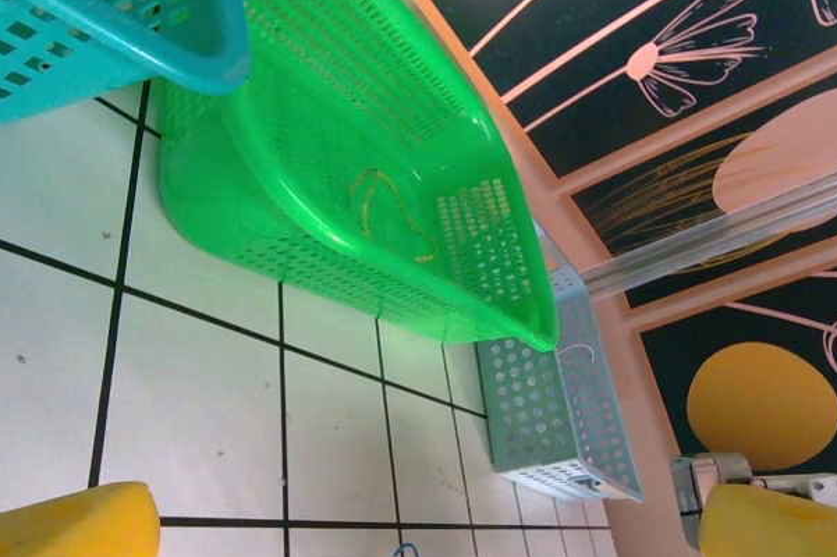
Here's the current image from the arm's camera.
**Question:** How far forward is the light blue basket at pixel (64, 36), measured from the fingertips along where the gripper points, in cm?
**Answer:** approx. 11.8 cm

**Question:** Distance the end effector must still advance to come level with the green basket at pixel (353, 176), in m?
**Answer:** approx. 0.394 m

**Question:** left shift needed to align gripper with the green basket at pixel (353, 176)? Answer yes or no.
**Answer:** yes

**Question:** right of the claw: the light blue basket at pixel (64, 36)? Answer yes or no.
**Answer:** no

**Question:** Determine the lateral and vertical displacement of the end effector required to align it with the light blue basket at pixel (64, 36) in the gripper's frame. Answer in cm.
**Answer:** left by 11.1 cm and up by 7.3 cm

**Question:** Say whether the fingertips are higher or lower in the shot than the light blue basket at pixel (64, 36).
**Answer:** lower

